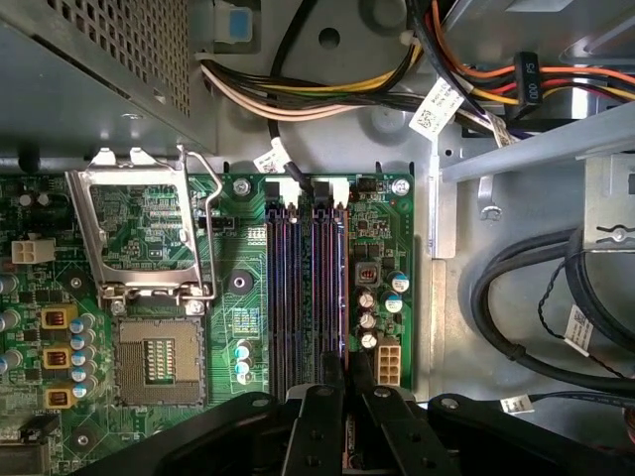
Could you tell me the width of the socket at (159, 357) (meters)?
0.040 meters

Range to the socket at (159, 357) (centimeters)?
18.2 centimeters

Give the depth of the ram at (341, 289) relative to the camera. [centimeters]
16.9 centimeters

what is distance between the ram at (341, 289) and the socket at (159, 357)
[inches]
3.6 inches

